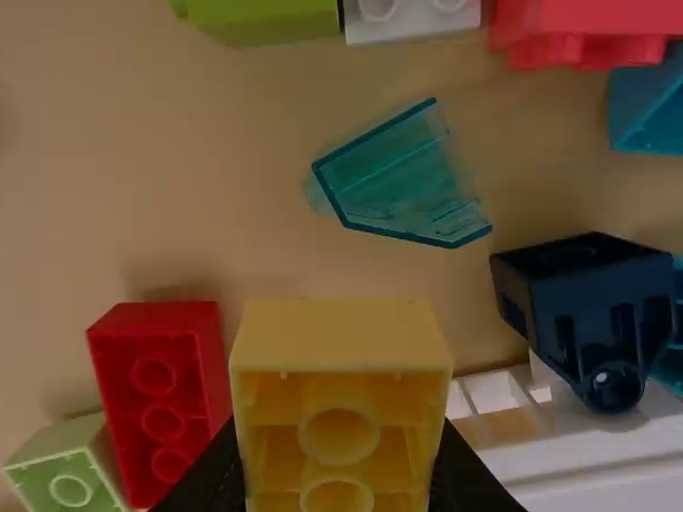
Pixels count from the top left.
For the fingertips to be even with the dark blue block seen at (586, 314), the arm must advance 2 centimeters.
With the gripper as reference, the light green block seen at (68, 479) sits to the left.
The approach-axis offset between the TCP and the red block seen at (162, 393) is 3 centimeters.
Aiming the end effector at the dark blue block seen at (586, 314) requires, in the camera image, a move up.
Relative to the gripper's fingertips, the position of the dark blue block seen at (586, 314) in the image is higher.
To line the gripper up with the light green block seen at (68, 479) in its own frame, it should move 9 centimeters left and 5 centimeters down.
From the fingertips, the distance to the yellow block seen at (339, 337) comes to 3 centimeters.
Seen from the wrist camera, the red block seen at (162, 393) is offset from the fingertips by 5 centimeters left.
